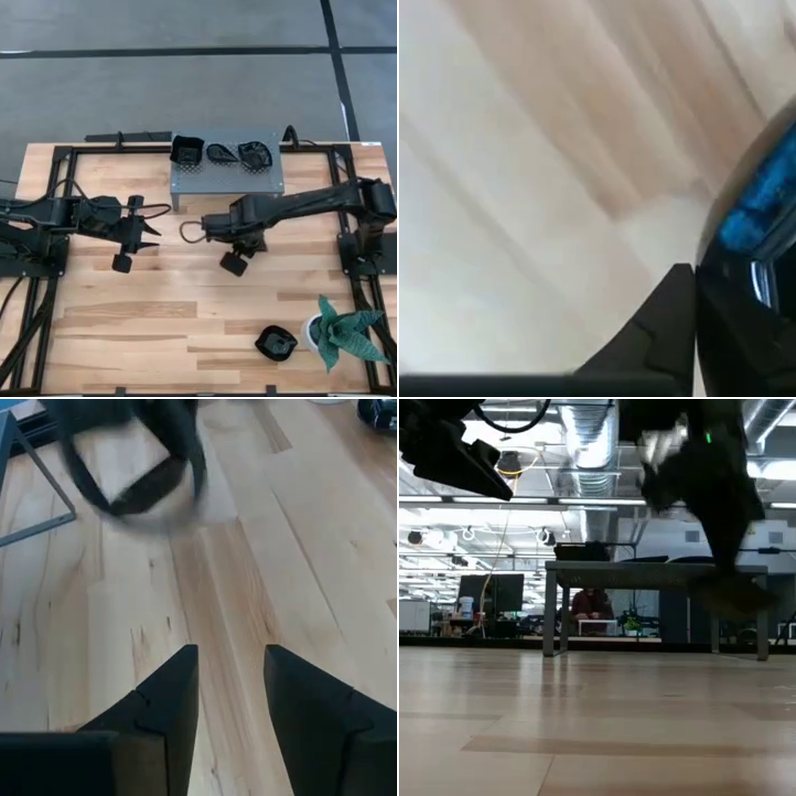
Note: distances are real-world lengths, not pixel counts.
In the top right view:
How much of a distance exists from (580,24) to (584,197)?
0.069 metres

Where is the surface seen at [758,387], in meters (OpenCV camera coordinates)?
(0.022, 0.026, 0.059)

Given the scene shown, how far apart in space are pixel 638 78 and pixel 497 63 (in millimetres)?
54

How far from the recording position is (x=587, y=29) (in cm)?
16.9

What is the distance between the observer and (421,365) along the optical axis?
237mm

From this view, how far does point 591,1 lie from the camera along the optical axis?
0.544 ft

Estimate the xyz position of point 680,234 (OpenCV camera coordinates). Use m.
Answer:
(0.037, 0.016, 0.197)

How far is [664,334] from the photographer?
0.227 ft

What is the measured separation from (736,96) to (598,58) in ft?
0.182

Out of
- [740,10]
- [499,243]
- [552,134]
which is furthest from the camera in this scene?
[499,243]

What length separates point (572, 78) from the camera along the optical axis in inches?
6.95

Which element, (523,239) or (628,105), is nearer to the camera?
(628,105)

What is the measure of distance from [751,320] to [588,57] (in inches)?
5.03

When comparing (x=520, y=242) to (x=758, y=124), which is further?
(x=520, y=242)

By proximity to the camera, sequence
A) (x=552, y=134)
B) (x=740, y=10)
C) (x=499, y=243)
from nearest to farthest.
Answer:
1. (x=740, y=10)
2. (x=552, y=134)
3. (x=499, y=243)

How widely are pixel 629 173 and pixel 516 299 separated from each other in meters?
0.083

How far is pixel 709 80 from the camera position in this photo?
17.2 centimetres

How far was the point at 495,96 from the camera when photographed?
0.182 meters

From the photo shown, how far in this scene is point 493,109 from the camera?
184mm

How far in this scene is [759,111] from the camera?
174 mm

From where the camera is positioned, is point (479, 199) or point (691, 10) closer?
point (691, 10)

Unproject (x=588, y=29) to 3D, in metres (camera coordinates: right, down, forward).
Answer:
(-0.003, -0.063, 0.169)
